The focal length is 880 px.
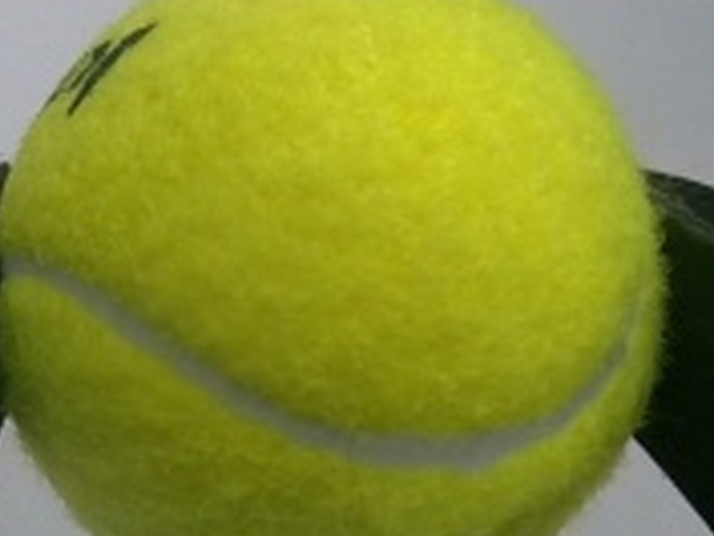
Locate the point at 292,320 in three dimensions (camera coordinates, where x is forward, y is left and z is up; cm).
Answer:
(7.3, 0.6, -0.4)

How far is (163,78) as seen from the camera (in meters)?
0.079

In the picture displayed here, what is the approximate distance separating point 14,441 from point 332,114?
0.620 ft

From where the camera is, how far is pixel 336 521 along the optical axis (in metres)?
0.077

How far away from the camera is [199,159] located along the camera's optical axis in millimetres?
75

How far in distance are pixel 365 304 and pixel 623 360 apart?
0.029 meters

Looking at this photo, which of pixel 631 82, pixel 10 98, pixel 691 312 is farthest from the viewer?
pixel 631 82

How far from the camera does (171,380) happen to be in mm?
76

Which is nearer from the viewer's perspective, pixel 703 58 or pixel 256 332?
pixel 256 332

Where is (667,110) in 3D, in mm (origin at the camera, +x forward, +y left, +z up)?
(390, -129, 66)

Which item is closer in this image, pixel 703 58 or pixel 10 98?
pixel 10 98

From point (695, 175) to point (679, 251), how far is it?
28.7 centimetres

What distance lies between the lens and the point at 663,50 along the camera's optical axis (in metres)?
0.418

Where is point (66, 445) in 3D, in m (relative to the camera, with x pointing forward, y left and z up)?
(0.082, 0.028, -0.017)

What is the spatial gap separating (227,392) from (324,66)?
0.098 ft

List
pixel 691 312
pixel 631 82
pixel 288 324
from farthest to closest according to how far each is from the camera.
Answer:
1. pixel 631 82
2. pixel 691 312
3. pixel 288 324

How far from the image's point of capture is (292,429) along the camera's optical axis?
7.5cm

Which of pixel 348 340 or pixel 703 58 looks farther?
pixel 703 58

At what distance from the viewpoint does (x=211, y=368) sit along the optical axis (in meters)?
0.075

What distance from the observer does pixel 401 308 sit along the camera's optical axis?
7.4cm

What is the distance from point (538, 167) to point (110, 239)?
3.9cm

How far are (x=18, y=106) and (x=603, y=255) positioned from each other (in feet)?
0.915

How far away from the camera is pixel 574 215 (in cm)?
8.2
